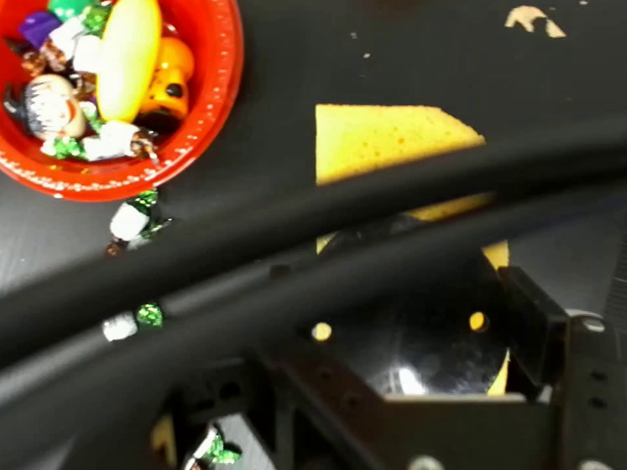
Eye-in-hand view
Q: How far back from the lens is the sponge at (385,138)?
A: 17 cm.
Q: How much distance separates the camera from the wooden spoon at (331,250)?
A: Not in the image.
